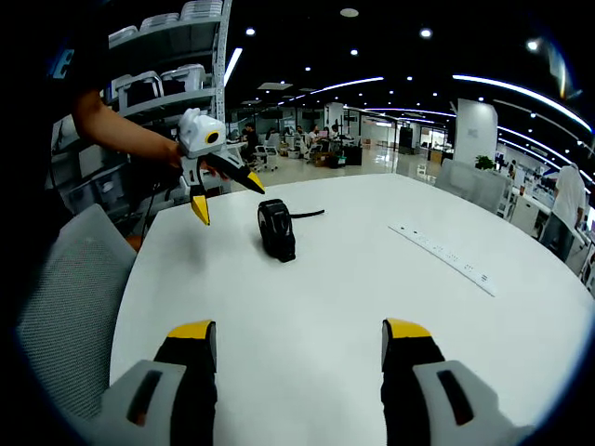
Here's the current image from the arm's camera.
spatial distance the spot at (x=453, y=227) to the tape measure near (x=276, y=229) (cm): 49.0
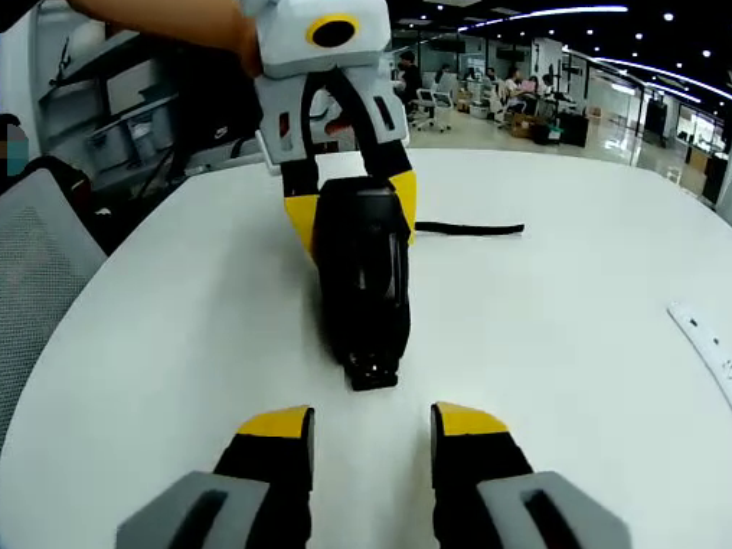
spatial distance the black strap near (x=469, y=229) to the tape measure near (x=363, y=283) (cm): 16.7
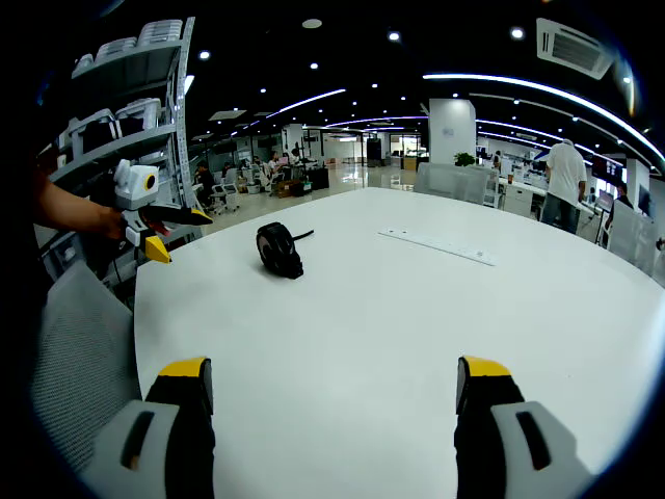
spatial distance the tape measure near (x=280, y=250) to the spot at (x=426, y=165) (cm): 120.1
